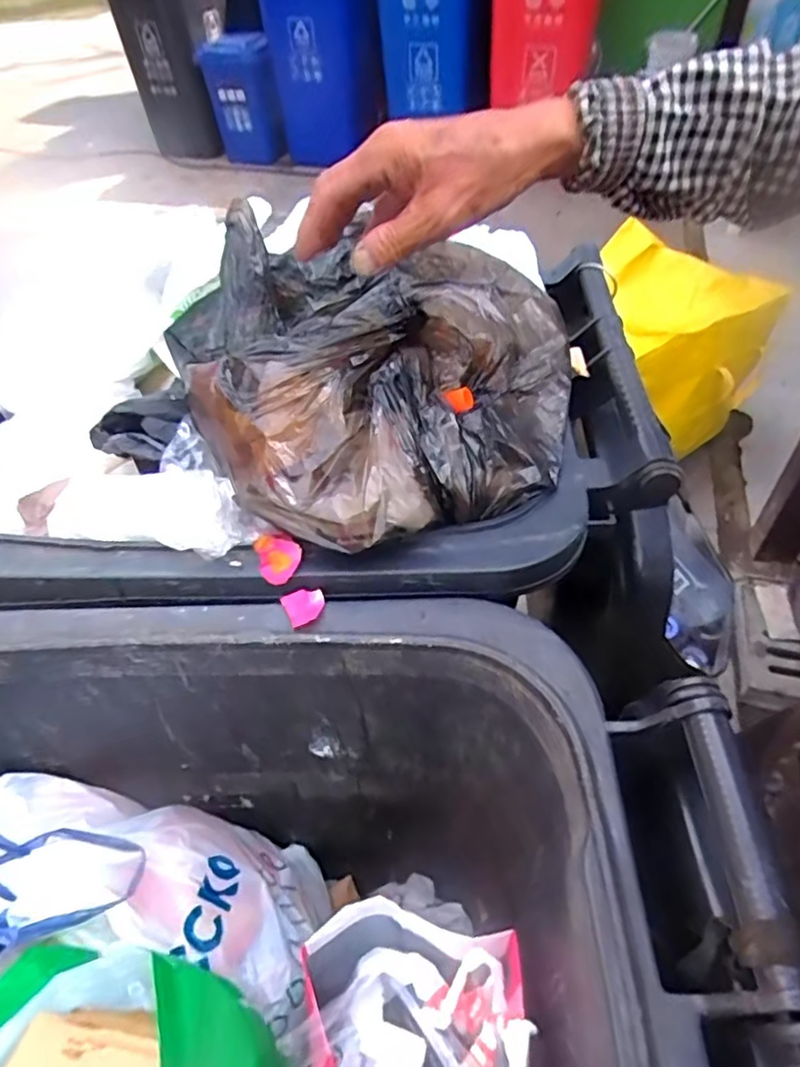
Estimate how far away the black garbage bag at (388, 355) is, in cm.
49.9
